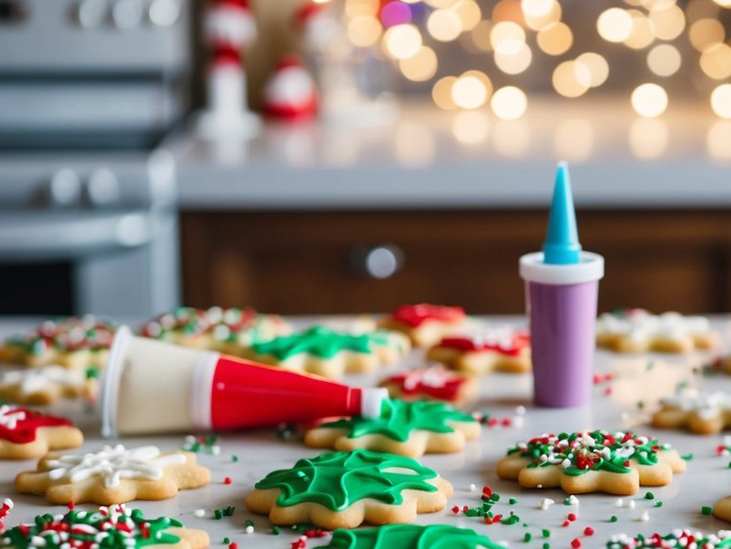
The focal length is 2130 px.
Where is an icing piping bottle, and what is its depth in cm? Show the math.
Location: (213, 391)
Opposite edges: (100, 382), (383, 402)
Span in pixels = sqrt((383 - 100)**2 + (402 - 382)**2) = 284 px
Real span ~ 11.5 cm
Depth = focal length * real span / span in pixels = 2130 * 11.5 / 284 = 86.2 cm
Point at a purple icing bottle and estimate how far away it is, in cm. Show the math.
Location: (563, 307)
Opposite edges: (563, 163), (563, 407)
Span in pixels = 407 - 163 = 244 px
Real span ~ 10.2 cm
Depth = focal length * real span / span in pixels = 2130 * 10.2 / 244 = 89.0 cm
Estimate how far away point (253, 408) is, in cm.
86.4
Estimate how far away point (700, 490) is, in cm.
80.4
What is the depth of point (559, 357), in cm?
89.5
